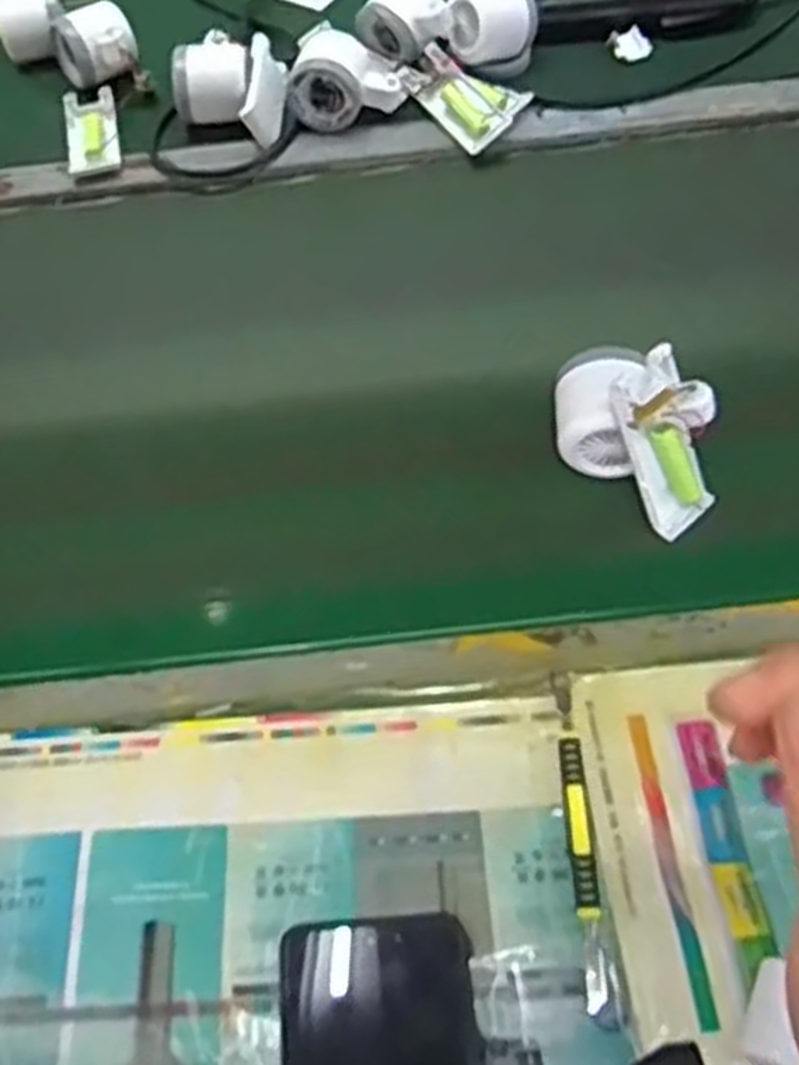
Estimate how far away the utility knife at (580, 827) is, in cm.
46.5
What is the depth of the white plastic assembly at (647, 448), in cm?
57.1
